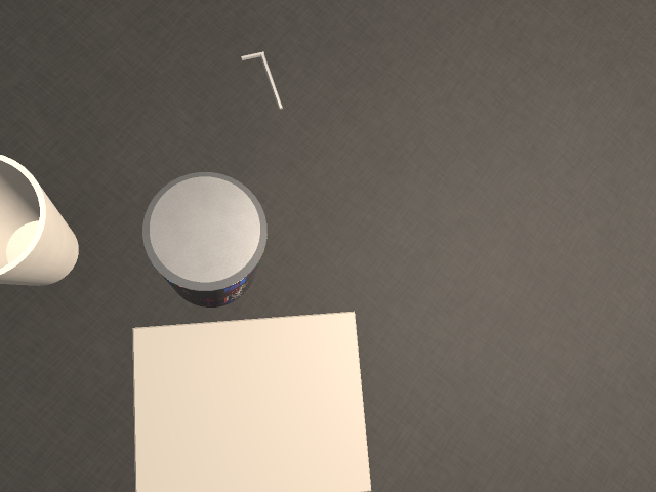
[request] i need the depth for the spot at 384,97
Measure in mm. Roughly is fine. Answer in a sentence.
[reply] Measured from the camera, the spot at 384,97 is 454 mm away.
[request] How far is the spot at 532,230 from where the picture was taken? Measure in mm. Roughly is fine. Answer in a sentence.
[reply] Seen from the camera, the spot at 532,230 lies at a depth of 456 mm.
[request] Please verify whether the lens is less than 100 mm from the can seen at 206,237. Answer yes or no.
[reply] No.
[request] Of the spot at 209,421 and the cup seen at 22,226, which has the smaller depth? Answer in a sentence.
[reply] Of the two, the spot at 209,421 and the cup seen at 22,226, the one nearest the camera is the spot at 209,421.
